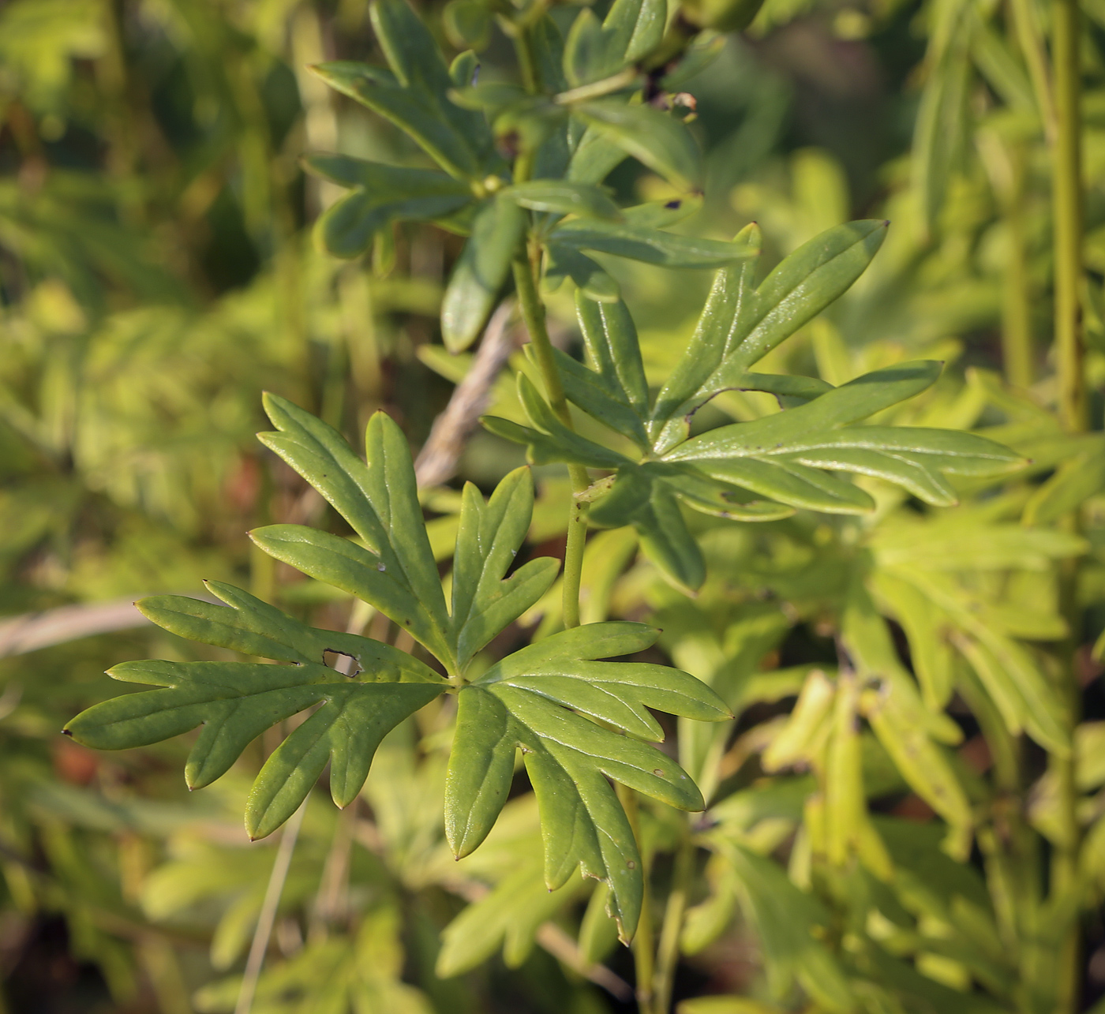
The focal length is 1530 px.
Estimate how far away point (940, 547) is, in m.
0.31
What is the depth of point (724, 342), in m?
0.23
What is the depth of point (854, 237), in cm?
21.6
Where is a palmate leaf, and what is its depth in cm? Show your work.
Position in the image: (392, 684)
Opposite edges: (149, 601), (696, 789)
Size in the image = √((696 − 149)² + (789 − 601)²) = 578 px
Real size ≈ 8.1 cm
Depth = focal length × real size / size in the image = 1530 × 8.1 / 578 = 21.4 cm
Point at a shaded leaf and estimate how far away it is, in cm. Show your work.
Position in the image: (481, 272)
Opposite edges: (450, 350), (508, 198)
Size in the image = √((508 − 450)² + (350 − 198)²) = 163 px
Real size ≈ 2.0 cm
Depth = focal length × real size / size in the image = 1530 × 2.0 / 163 = 18.8 cm
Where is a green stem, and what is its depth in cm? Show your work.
Position in the image: (563, 417)
Opposite edges: (527, 259), (577, 623)
Size in the image = √((577 − 527)² + (623 − 259)²) = 367 px
Real size ≈ 5.2 cm
Depth = focal length × real size / size in the image = 1530 × 5.2 / 367 = 21.7 cm
